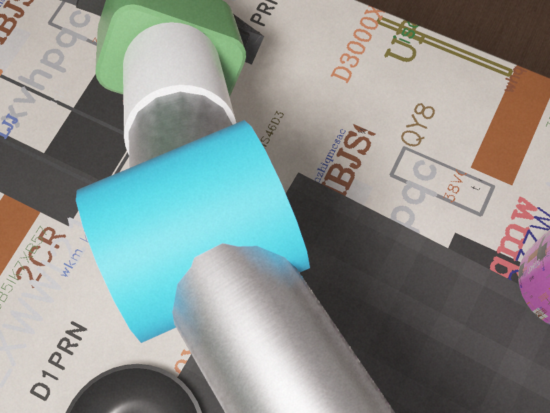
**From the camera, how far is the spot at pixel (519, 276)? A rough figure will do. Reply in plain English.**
The estimated depth of the spot at pixel (519, 276) from the camera is 0.55 m.

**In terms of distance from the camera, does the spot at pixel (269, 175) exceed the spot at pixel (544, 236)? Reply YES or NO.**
NO.

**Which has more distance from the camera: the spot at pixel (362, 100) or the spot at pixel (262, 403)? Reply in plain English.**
Checking the spot at pixel (262, 403) against the spot at pixel (362, 100), the farther from the camera turns out to be the spot at pixel (362, 100).

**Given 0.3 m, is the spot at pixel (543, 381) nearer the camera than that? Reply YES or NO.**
NO.

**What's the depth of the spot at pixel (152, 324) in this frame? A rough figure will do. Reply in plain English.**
The range from the camera to the spot at pixel (152, 324) is 0.27 m.

